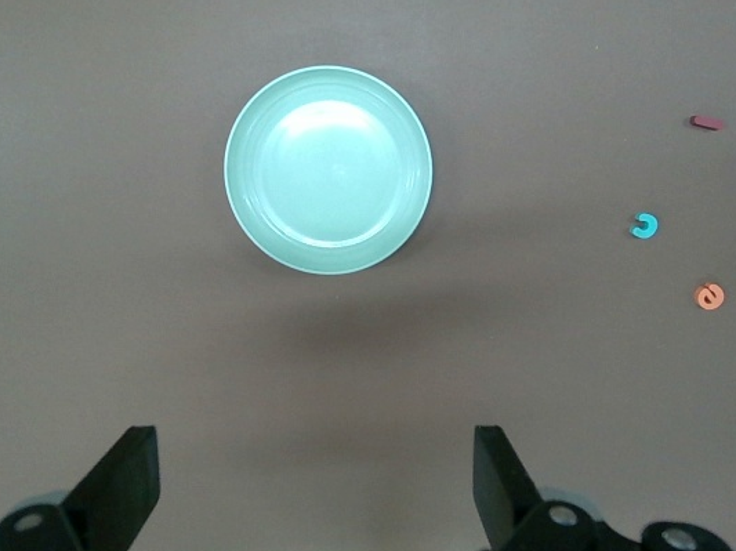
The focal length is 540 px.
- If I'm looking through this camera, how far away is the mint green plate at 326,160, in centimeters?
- Roughly 52.1 centimeters from the viewpoint.
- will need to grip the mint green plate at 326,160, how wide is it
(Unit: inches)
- About 7.7 inches.
